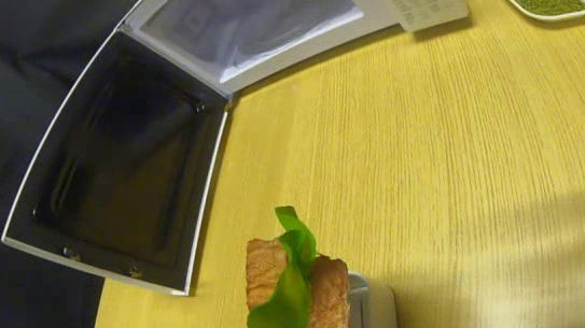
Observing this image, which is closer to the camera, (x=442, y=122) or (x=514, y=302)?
(x=514, y=302)

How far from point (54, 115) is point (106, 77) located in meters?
0.76

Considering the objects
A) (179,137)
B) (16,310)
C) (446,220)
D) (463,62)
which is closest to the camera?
(446,220)

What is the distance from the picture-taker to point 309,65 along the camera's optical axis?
19.14 inches

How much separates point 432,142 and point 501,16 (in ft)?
0.66

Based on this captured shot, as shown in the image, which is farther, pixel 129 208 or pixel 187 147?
pixel 187 147

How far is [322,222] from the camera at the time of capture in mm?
332

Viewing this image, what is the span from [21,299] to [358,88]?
1.22 m

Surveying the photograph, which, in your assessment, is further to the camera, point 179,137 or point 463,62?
point 179,137

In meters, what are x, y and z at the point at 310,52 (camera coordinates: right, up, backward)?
(0.026, 0.179, -0.462)

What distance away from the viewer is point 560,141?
21.6 cm

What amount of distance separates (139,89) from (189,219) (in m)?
0.21

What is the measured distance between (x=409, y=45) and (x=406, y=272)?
294 mm

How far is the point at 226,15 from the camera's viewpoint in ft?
1.38

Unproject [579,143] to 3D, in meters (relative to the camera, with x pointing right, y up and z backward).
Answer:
(0.224, 0.026, -0.204)

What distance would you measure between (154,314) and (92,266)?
0.559ft

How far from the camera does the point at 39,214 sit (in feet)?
0.93

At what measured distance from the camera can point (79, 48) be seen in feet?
2.56

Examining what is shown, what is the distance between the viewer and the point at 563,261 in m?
0.17

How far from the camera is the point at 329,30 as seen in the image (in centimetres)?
42.0

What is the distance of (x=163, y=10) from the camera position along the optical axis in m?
0.40

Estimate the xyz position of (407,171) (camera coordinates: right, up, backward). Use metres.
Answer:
(0.104, -0.006, -0.299)

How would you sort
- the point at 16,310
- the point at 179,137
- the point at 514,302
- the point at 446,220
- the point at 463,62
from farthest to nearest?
the point at 16,310
the point at 179,137
the point at 463,62
the point at 446,220
the point at 514,302
